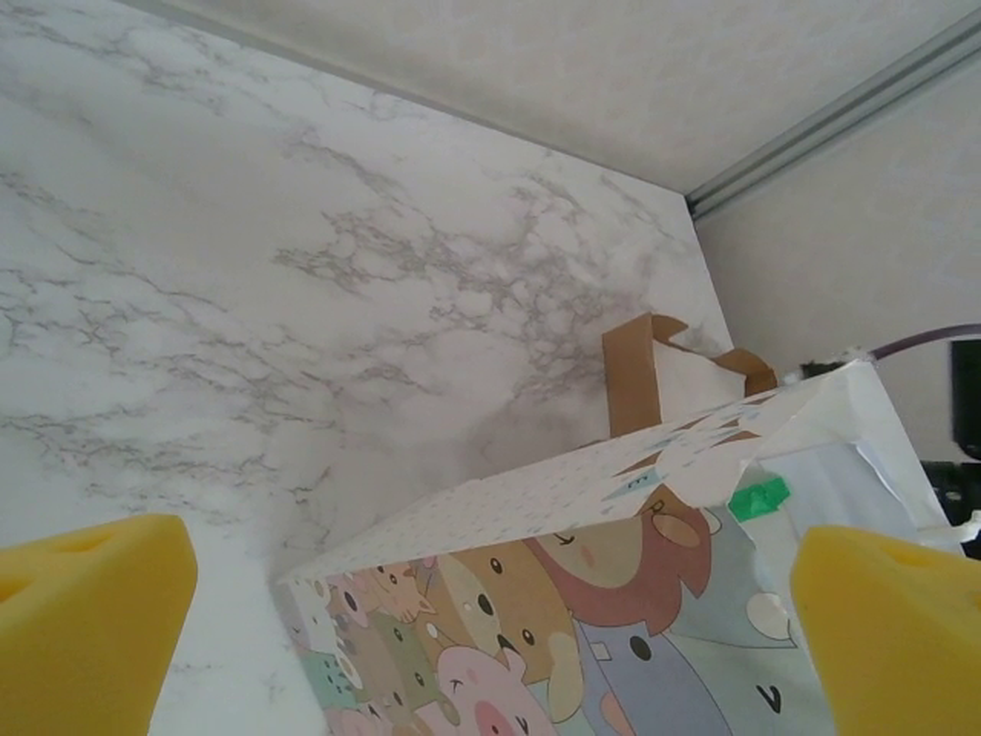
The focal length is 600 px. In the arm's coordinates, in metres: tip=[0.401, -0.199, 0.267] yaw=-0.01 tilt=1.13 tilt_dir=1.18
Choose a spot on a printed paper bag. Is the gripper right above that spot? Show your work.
Printed paper bag: at (587, 591)
Spot straight below the gripper: (152, 627)
Gap right in the image ≈ 0.052 m
Gap up in the image ≈ 0.002 m
Image right, in the arm's axes = (cos(yaw), sin(yaw)) = (cos(-0.01), sin(-0.01)) = (1.000, -0.010)
Image up, in the arm's axes = (-sin(yaw), cos(yaw)) = (0.010, 1.000)
Move = gap right × image right + gap up × image up = 0.052 × (1.000, -0.010) + 0.002 × (0.010, 1.000) = (0.052, 0.001) m
New position = tip + move = (0.401, -0.199) + (0.052, 0.001) = (0.453, -0.198) m
Length of the move = √(0.052² + 0.001²) = 0.052 m
Lined up (within 0.02 m)? 0.052 ≥ 0.02, so no
